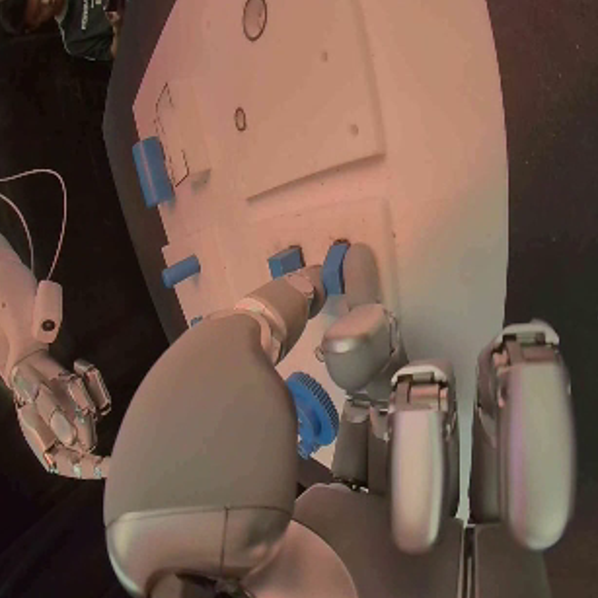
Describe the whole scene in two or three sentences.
A metallic robot hand is in the foreground, pinching a curved blue piece above a pale work surface with flat panels on it. Several other blue parts are around it, including cylinders, a block and a toothed gear. Another robot hand is at the left against a dark background, and part of a person can be seen in the top left corner.

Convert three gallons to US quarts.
Three US gallons equal 12 quarts.

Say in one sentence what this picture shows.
A silver-grey robot hand reaches over a pale board and holds a small curved blue piece, with other blue pieces nearby.

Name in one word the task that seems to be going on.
Assembly

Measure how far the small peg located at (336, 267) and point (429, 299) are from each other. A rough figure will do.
Around 0.05 meters

